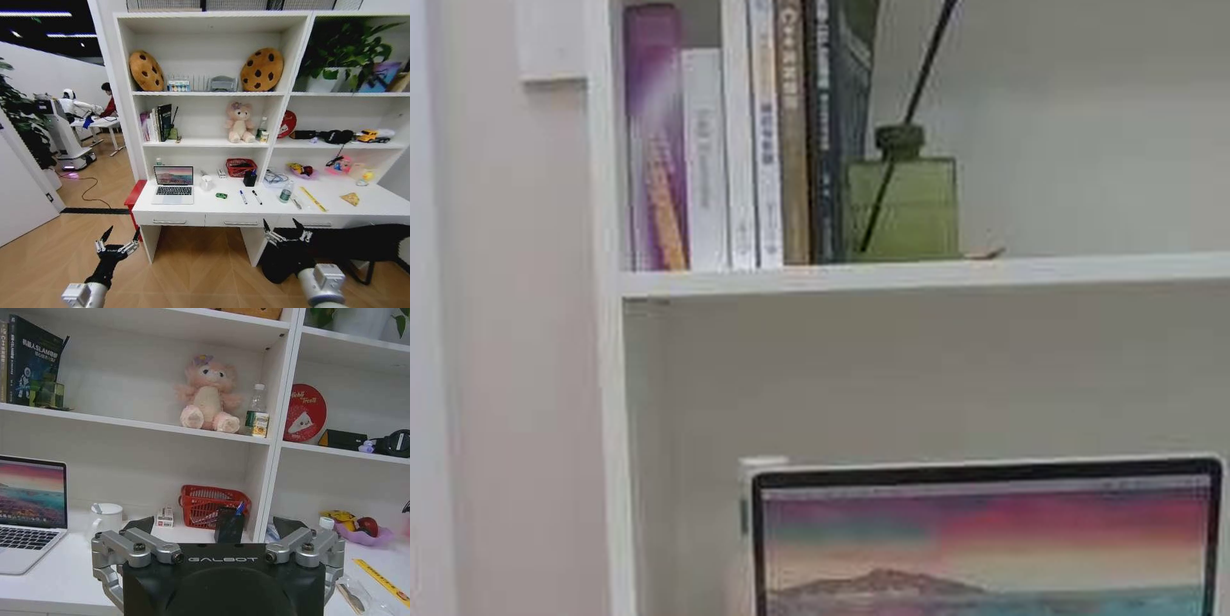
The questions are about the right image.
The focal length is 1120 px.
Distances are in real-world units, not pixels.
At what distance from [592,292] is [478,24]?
269mm

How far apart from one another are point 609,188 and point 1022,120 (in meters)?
0.426

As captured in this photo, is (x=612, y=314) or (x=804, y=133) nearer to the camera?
(x=612, y=314)

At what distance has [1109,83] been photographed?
1.044 meters

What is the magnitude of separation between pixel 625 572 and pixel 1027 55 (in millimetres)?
590

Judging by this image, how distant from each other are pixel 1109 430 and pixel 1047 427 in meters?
0.058

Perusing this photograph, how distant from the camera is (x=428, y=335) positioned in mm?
1035

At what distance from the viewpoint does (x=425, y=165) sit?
3.399 feet

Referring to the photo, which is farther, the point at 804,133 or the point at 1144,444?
the point at 1144,444

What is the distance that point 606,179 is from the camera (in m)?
0.792

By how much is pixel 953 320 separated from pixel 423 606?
56.9cm

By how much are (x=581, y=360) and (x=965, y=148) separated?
1.335ft

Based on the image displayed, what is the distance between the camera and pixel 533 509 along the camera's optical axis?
104.6 cm

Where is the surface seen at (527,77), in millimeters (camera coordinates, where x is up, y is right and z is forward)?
(212, -272, 1045)

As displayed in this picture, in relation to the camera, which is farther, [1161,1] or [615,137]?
[1161,1]

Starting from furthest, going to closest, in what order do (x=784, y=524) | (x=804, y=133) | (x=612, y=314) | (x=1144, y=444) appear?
(x=1144, y=444) > (x=804, y=133) > (x=612, y=314) > (x=784, y=524)

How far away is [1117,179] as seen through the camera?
1.044 m

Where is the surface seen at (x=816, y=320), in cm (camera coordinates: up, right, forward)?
(-1.3, -0.5, 103.7)

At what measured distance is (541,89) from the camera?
104.7 centimetres

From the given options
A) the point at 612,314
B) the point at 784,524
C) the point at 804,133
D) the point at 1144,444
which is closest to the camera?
the point at 784,524

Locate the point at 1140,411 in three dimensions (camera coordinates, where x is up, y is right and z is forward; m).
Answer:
(-0.097, 0.298, 1.043)

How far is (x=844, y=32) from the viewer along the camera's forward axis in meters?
0.902

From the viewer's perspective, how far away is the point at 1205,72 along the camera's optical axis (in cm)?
104.5
